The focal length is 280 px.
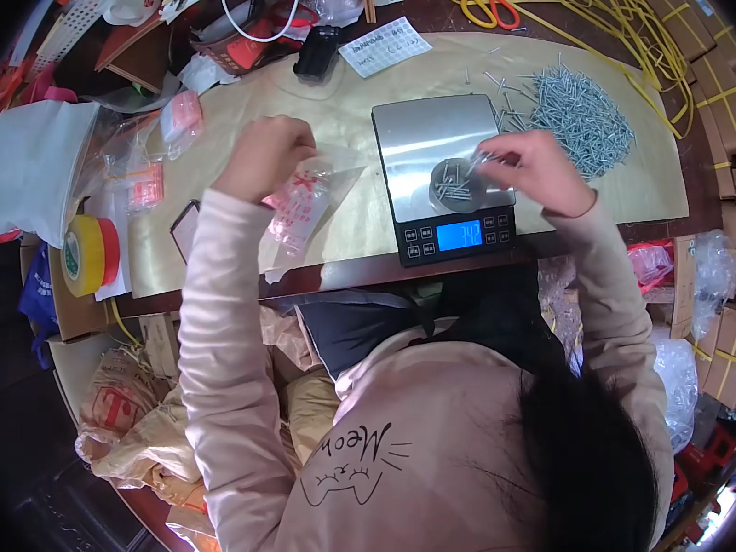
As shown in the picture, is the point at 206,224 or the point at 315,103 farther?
the point at 315,103

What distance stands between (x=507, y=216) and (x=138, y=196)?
611 millimetres

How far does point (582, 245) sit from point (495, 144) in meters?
0.134

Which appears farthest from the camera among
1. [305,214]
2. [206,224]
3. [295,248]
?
[295,248]

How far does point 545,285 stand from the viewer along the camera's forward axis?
2.778ft

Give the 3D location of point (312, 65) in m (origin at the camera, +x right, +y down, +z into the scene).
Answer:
(-0.090, -0.328, 0.346)

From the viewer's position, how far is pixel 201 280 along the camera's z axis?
21.2cm

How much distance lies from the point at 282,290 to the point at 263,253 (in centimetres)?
6.3

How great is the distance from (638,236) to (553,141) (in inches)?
14.20

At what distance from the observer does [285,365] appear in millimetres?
897

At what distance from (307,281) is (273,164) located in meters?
0.209

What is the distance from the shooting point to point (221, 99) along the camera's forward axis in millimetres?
376

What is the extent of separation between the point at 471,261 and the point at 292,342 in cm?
40.3

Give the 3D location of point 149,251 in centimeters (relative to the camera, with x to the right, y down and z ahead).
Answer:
(-40.6, -4.4, 40.7)

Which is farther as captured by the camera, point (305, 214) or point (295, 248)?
point (295, 248)

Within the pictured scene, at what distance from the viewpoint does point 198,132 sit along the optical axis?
1.187 ft

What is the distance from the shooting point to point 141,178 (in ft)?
1.197

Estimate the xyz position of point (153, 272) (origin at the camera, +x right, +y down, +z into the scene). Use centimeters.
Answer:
(-39.4, -0.7, 40.9)

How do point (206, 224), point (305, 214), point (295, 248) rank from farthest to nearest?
point (295, 248), point (305, 214), point (206, 224)

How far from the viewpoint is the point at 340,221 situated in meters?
0.383

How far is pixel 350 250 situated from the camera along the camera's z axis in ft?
1.266

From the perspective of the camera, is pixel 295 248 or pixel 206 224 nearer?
pixel 206 224

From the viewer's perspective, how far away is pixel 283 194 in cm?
32.2
